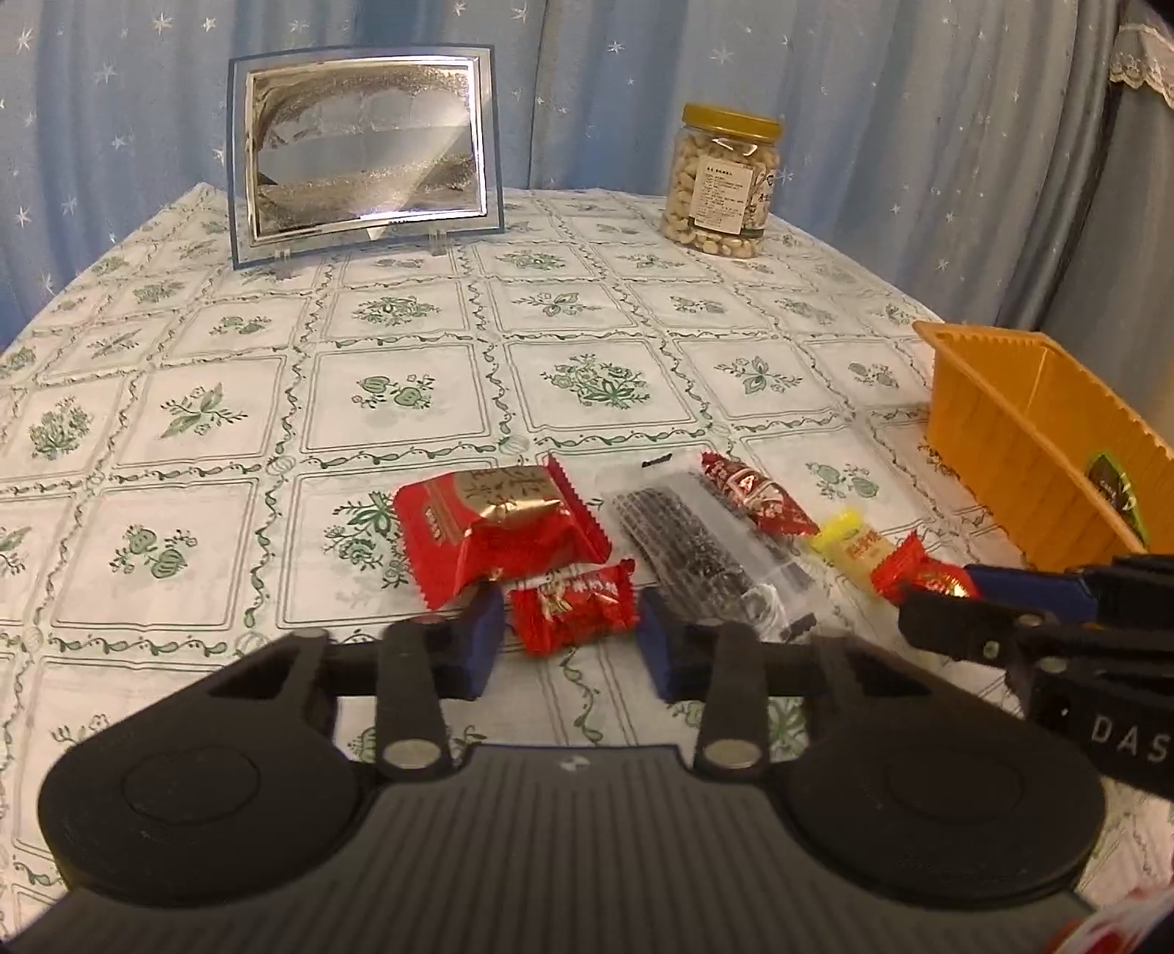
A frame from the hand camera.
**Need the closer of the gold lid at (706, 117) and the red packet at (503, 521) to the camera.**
the red packet

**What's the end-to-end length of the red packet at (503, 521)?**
about 2.4 inches

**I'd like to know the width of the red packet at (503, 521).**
about 1.5 inches

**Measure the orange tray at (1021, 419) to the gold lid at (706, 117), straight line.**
about 14.6 inches

